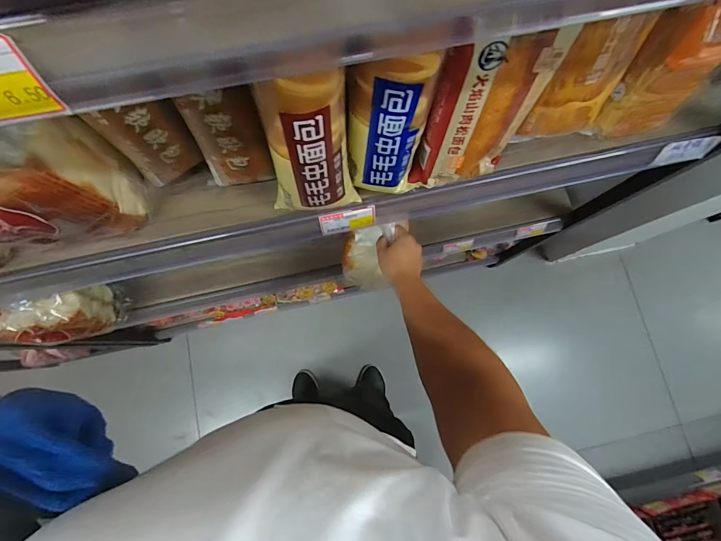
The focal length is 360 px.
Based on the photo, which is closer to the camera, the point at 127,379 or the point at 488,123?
the point at 488,123

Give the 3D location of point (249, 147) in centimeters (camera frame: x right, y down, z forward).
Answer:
(-11.9, -13.1, 37.9)

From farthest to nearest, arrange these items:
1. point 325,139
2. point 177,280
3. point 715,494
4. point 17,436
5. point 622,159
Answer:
point 715,494 → point 177,280 → point 622,159 → point 325,139 → point 17,436

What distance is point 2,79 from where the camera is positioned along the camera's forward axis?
0.17 metres

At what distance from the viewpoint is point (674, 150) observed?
1.604 ft

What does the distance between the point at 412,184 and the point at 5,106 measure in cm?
36.6

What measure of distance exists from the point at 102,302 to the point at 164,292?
110 mm

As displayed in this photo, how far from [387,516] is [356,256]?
1.543 ft

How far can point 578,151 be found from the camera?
48.4cm

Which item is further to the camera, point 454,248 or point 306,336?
point 306,336

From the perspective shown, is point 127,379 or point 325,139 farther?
point 127,379

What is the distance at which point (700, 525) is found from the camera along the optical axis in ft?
3.47

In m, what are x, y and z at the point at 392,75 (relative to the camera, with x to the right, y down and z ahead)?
(0.026, -0.155, 0.285)

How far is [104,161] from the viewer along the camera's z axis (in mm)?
373

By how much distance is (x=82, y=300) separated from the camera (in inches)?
25.02

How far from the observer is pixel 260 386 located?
125.9cm

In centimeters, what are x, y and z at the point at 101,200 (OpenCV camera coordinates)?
(-25.8, -7.0, 35.6)

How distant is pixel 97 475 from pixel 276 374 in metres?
1.06

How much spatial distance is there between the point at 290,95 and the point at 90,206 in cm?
24.1

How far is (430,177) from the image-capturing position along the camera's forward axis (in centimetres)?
42.8

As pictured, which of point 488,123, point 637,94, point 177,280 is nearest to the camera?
point 488,123

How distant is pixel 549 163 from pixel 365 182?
26.7 centimetres

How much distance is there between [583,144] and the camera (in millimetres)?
481
